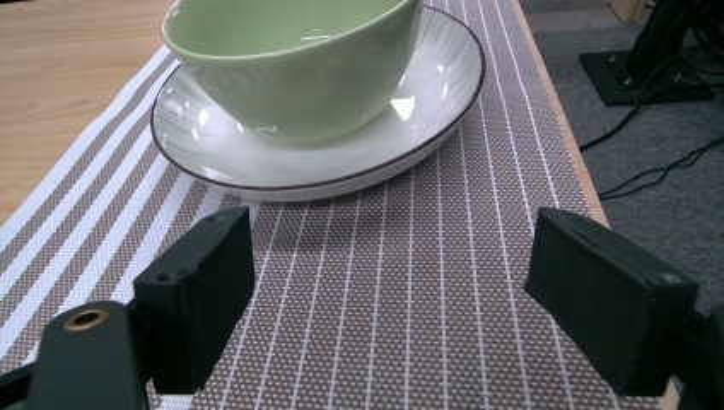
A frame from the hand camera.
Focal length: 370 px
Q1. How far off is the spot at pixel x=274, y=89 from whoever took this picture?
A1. That's 145 mm.

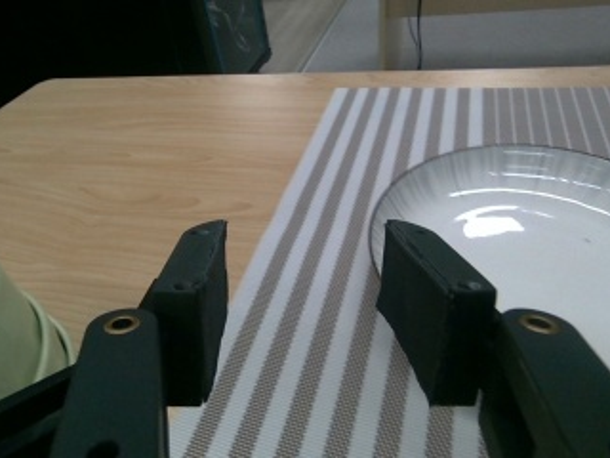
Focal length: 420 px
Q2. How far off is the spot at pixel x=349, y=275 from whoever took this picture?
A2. That's 278 mm.

